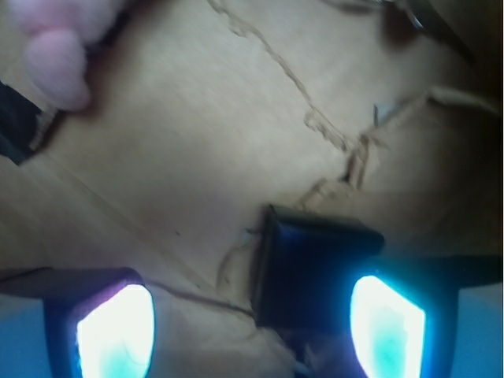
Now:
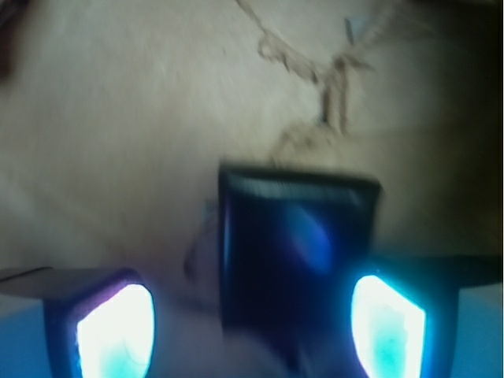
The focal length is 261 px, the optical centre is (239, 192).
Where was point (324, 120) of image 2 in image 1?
[346, 180]
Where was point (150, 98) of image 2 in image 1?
[215, 145]
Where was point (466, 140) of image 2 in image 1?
[449, 206]
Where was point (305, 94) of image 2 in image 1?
[335, 158]
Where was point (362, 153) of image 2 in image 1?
[370, 208]
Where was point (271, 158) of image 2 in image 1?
[302, 202]
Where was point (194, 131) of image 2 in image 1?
[245, 175]
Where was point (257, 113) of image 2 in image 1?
[296, 168]
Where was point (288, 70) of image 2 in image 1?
[325, 139]
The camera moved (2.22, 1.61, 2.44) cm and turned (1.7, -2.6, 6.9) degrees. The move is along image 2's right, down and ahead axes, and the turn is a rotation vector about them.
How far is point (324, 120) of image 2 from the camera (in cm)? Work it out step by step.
In image 1: (346, 180)
Lens distortion: small
With the camera's turn undone = (346, 180) rotated by (-1.7, 2.6, -6.9) degrees = (358, 174)
Shift in y = 174 − 120 = 54 px
Pixels from centre = 174 − 192 = -18 px
Depth = (focal length × move down − pixels from centre × move ahead) ÷ shift = (261 × 1.61 − (-18) × 2.44) ÷ 54 = (420.21 − (-43.92)) ÷ 54 = 464.13 ÷ 54 = 8.6 cm
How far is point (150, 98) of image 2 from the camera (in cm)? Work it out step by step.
In image 1: (215, 145)
Lens distortion: small
With the camera's turn undone = (215, 145) rotated by (-1.7, 2.6, -6.9) degrees = (222, 156)
Shift in x = 222 − 150 = 72 px
Pixels from centre = 222 − 239 = -17 px
Depth = (focal length × move right − pixels from centre × move ahead) ÷ shift = (261 × 2.22 − (-17) × 2.44) ÷ 72 = (579.42 − (-41.48)) ÷ 72 = 620.9 ÷ 72 = 8.6 cm
